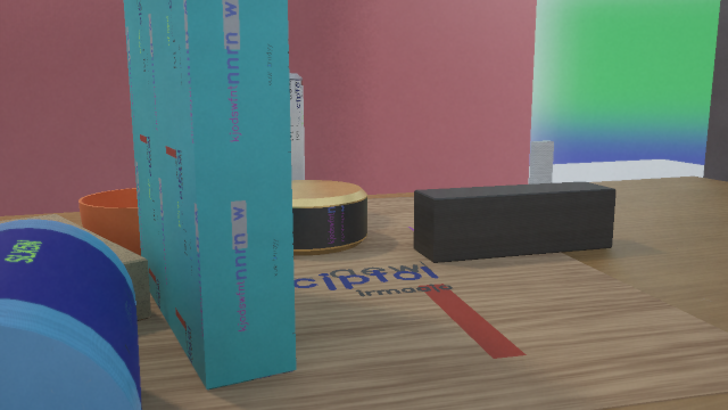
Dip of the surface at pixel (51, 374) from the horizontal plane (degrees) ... 90°
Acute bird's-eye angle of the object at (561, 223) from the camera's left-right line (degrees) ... 16°
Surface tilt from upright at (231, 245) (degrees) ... 0°
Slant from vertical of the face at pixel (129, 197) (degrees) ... 2°
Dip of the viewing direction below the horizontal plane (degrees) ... 11°
